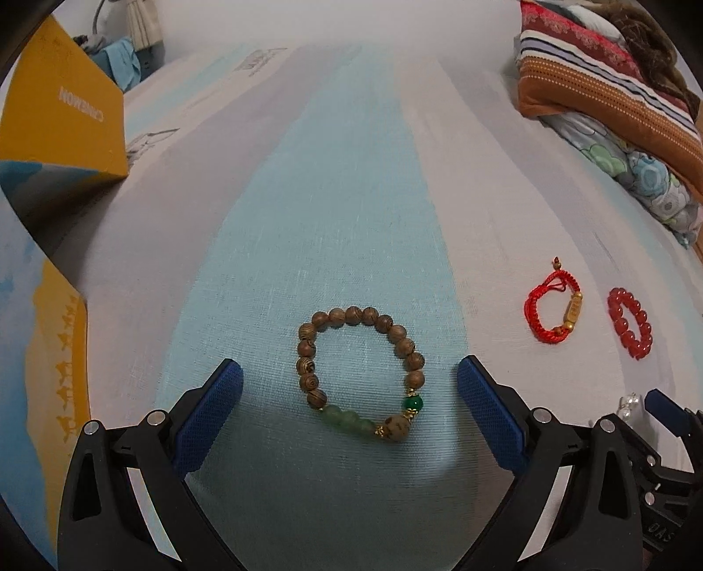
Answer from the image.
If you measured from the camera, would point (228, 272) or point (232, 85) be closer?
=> Point (228, 272)
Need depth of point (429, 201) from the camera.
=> 19.4 cm
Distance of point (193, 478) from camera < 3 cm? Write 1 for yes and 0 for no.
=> 0
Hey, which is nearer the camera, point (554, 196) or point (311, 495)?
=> Point (311, 495)
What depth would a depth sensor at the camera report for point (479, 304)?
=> 14.0 cm
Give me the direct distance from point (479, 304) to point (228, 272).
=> 14.2 cm
